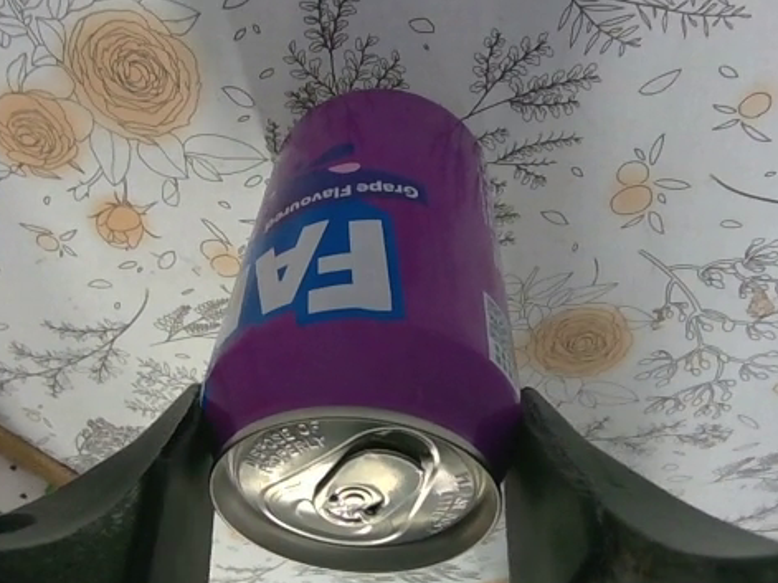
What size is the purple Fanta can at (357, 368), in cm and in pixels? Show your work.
True size ≈ 12.1 cm
Opposite edges: (332, 100), (377, 570)
Size in the image = √((377 − 332)² + (570 − 100)²) = 472 px
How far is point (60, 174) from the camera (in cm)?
21.0
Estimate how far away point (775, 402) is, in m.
0.268
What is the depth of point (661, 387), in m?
0.265
